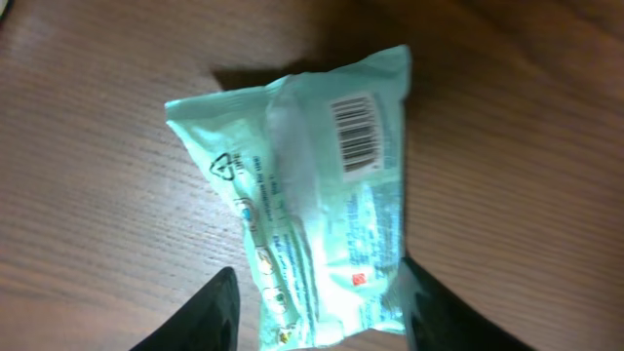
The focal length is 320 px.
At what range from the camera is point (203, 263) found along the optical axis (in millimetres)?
156

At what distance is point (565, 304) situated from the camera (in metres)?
0.166

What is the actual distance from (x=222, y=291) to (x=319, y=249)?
0.138 ft

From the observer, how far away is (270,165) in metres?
0.099

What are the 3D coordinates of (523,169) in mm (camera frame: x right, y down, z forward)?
(93, -2, 137)

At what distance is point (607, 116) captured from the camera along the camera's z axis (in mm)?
127

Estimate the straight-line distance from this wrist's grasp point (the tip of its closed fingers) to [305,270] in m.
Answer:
0.015

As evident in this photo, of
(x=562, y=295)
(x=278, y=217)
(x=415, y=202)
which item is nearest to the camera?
(x=278, y=217)

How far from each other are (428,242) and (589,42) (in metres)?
0.100

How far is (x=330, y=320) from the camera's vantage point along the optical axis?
118 mm

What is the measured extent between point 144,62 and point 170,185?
0.170 ft

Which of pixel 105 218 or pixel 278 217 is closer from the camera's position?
pixel 278 217

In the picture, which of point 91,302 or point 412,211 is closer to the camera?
point 412,211

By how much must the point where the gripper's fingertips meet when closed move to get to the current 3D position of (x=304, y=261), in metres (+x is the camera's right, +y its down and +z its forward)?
(-0.001, -0.005, 0.014)

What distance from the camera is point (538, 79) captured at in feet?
0.401

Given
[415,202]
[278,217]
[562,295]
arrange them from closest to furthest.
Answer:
[278,217] → [415,202] → [562,295]

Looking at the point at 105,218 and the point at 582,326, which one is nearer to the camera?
the point at 105,218

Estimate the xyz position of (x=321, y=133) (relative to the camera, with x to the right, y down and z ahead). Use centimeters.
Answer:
(0.4, -1.3, 9.9)

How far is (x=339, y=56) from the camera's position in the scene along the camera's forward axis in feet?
0.392

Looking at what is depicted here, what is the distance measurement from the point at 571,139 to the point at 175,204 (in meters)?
0.174

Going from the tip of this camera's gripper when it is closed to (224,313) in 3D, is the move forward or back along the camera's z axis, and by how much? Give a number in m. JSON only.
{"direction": "back", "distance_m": 0.019}

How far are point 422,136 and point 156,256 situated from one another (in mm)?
137

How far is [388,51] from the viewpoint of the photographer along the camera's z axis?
0.370ft

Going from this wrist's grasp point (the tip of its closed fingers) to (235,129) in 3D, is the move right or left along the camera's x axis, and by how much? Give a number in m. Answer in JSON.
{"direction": "left", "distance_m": 0.022}

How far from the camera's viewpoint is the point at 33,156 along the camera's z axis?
13.4cm

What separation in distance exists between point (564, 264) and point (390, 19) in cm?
14.6

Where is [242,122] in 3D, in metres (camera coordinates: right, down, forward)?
(-0.021, -0.016, 0.097)
